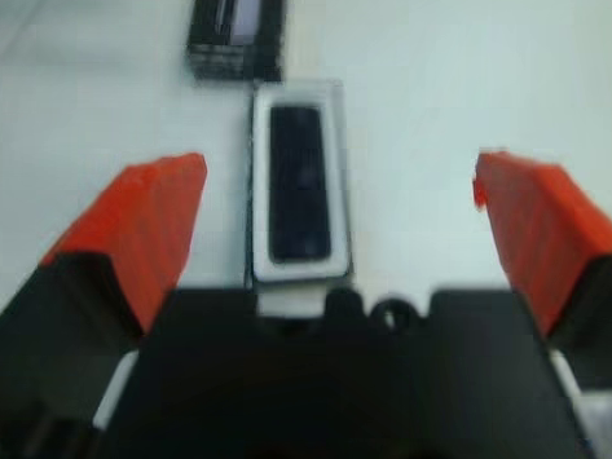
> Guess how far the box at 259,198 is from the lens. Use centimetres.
17.9 centimetres.
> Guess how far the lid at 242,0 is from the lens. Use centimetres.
22.1 centimetres.
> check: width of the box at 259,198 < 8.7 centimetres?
Yes.
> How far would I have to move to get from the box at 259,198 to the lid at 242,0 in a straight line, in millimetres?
122 millimetres.
